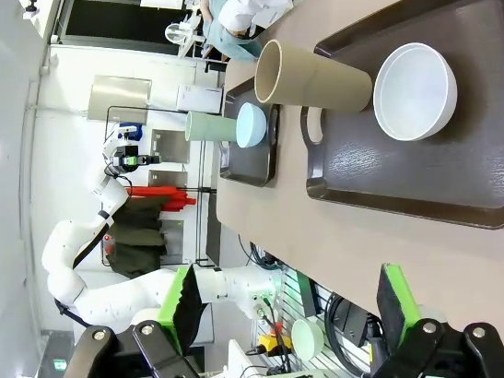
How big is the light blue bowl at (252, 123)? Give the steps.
True size ≈ 9.9 cm
Edges: (251, 104), (251, 146)
Apparent size = 146 - 104 = 42 px
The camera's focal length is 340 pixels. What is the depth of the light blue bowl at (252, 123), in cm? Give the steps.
Distance from the camera = focal length * true size / apparent size = 340 * 9.9 / 42 = 80.1 cm
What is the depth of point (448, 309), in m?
0.346
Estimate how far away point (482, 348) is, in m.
0.079
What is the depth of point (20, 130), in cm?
308.5
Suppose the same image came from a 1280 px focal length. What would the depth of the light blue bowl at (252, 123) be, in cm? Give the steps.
Distance from the camera = focal length * true size / apparent size = 1280 * 9.9 / 42 = 301.7 cm
